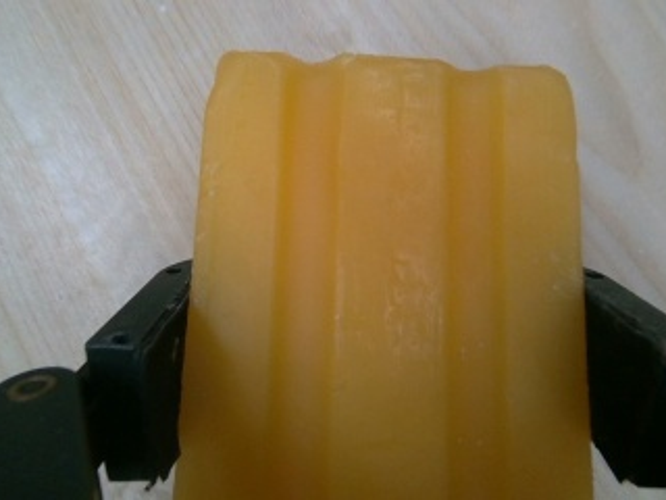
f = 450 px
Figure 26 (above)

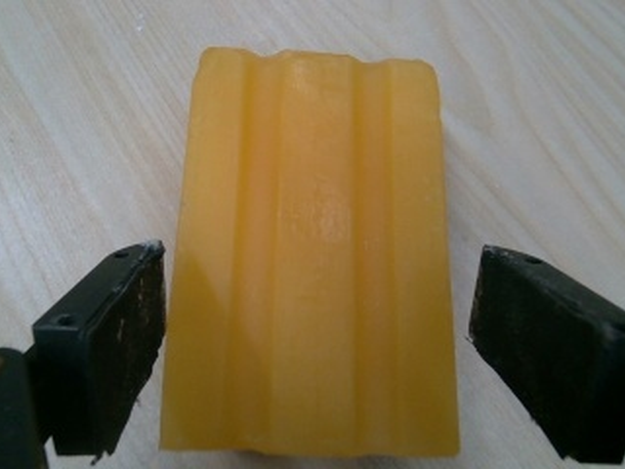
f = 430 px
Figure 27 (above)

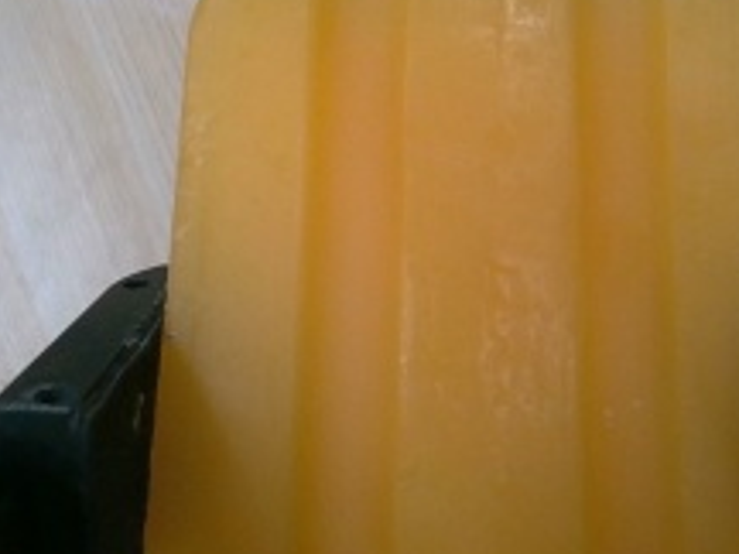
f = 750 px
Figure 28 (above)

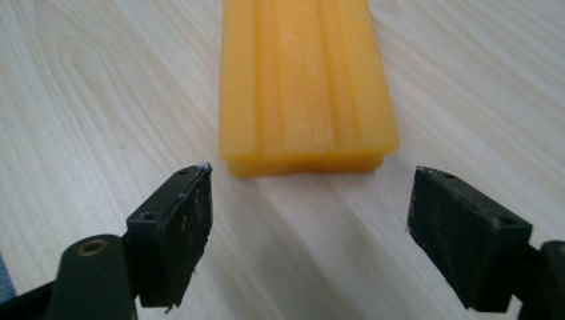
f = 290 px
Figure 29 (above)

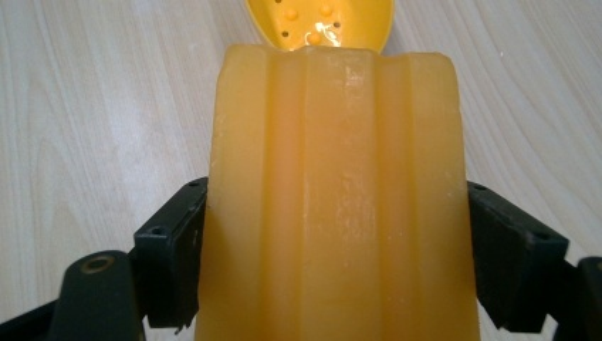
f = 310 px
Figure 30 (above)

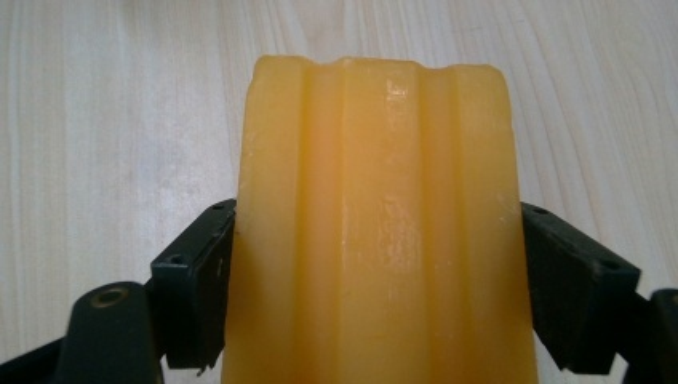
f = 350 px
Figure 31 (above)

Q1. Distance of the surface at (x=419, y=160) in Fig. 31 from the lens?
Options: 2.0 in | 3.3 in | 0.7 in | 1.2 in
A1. 3.3 in

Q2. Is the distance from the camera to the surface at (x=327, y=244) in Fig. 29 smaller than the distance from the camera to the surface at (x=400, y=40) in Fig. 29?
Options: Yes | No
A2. Yes

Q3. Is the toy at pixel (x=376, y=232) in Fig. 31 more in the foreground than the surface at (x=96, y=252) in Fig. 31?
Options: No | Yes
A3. Yes

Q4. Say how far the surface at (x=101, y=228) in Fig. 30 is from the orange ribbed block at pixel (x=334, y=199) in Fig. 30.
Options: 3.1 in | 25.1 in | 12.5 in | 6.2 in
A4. 6.2 in

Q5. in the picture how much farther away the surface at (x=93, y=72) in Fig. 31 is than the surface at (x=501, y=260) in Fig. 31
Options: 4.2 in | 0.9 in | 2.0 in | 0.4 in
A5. 4.2 in

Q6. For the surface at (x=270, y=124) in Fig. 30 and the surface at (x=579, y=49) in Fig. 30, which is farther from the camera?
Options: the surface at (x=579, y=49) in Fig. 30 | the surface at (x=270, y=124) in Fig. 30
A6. the surface at (x=579, y=49) in Fig. 30

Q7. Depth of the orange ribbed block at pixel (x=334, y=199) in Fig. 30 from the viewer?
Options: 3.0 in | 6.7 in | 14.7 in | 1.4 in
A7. 3.0 in

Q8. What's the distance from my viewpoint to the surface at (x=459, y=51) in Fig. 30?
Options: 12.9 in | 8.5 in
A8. 8.5 in

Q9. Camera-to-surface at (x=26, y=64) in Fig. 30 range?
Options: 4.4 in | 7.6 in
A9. 7.6 in

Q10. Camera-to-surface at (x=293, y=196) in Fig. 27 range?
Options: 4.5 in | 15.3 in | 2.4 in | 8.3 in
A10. 4.5 in

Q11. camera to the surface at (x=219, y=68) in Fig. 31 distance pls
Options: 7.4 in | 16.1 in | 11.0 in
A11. 7.4 in

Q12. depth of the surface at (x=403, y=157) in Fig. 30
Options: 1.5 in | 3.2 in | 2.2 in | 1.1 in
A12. 3.2 in

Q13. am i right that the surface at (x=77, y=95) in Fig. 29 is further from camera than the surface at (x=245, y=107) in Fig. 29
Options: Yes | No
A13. Yes

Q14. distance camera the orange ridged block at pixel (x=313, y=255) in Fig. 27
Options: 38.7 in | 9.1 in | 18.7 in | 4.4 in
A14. 4.4 in

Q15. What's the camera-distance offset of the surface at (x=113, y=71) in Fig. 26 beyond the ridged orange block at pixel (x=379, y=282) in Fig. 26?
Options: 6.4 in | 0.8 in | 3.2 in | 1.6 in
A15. 1.6 in

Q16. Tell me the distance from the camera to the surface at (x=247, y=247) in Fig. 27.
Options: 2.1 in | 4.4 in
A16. 4.4 in

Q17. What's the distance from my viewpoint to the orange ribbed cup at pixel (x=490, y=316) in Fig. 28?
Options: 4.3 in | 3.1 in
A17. 3.1 in

